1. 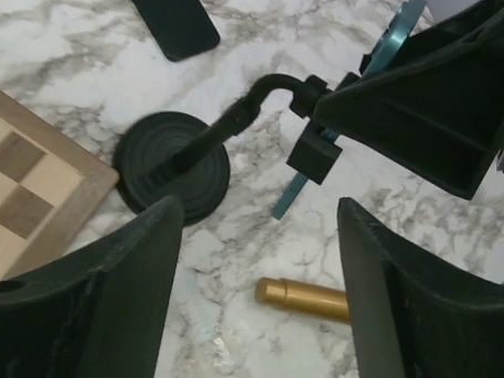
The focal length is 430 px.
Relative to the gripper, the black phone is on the left.
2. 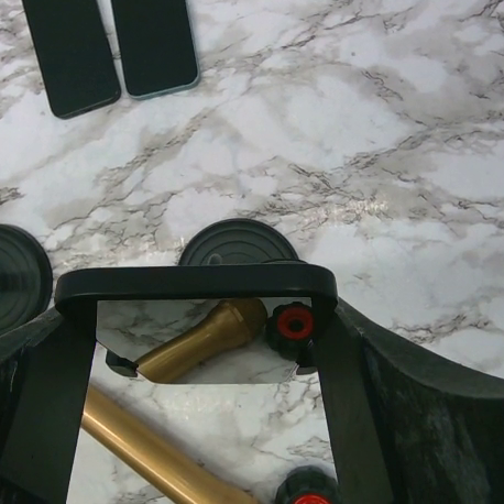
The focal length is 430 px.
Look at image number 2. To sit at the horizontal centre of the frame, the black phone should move right.
